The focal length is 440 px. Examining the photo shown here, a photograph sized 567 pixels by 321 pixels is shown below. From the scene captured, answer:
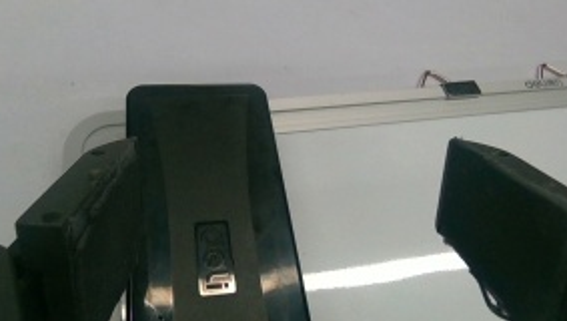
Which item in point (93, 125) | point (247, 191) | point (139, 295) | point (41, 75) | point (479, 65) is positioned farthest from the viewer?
point (479, 65)

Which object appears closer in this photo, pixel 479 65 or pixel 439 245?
pixel 439 245

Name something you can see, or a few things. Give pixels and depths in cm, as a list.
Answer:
- whiteboard [385,213]: 17.9 cm
- black bar [213,251]: 12.3 cm

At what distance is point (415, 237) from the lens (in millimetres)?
177

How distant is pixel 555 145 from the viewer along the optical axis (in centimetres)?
21.5

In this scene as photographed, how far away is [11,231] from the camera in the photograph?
5.92 inches

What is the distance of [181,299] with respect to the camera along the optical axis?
0.12m

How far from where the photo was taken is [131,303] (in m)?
0.11

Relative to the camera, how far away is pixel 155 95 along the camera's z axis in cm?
14.6

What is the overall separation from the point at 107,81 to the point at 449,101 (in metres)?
0.16

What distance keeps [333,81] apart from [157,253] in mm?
133

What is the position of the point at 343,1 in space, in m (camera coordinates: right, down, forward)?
(0.034, -0.091, 0.253)

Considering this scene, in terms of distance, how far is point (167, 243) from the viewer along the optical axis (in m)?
0.12

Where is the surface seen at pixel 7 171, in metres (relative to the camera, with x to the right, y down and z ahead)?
(-0.108, 0.004, 0.161)

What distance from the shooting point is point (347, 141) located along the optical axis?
0.19m

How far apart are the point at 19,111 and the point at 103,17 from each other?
6.6 centimetres

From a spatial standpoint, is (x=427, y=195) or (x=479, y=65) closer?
(x=427, y=195)

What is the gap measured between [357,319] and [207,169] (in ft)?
0.25
